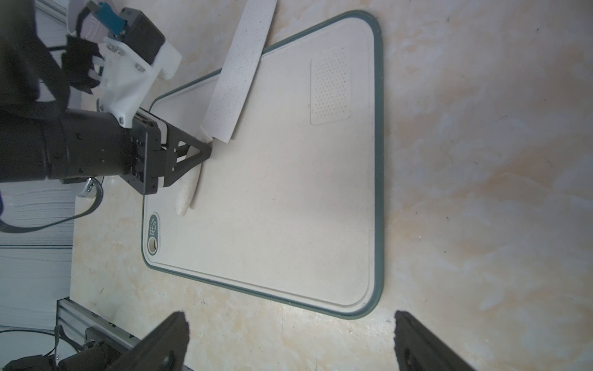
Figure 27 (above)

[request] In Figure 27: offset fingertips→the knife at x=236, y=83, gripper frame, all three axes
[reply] 3.1 inches left, then 3.3 inches up, then 9.8 inches forward
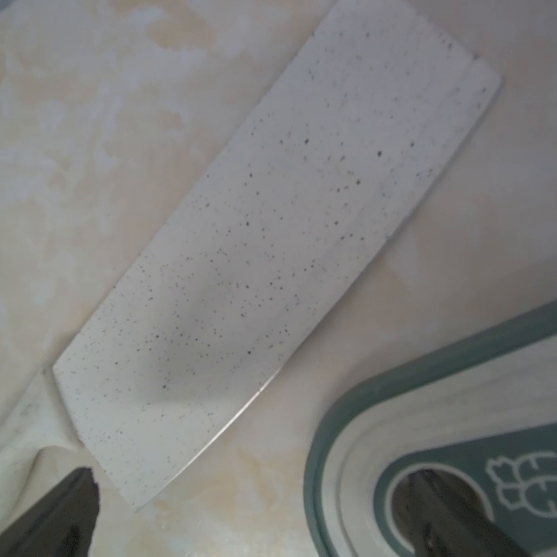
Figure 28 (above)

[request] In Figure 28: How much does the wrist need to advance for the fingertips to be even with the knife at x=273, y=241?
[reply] roughly 1.9 inches
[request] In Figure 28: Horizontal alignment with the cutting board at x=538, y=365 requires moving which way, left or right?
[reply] right
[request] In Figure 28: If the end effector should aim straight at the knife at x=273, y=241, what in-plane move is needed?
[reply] 0.2 inches right, then 2.0 inches up
